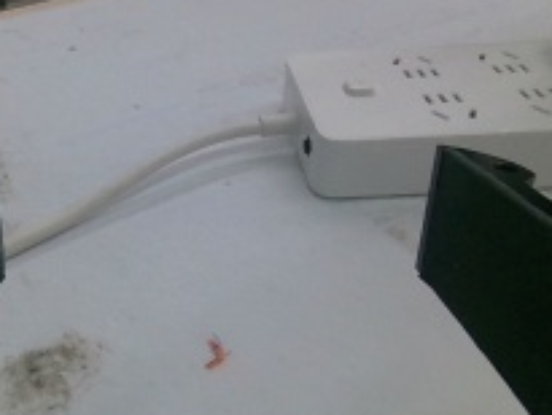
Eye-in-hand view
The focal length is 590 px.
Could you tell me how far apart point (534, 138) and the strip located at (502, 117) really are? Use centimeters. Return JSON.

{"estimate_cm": 1.5}

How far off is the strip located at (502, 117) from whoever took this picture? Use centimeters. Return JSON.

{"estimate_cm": 26.1}

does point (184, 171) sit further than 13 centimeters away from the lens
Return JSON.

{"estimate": true}

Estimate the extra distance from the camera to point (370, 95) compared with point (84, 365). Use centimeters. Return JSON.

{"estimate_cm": 8.8}

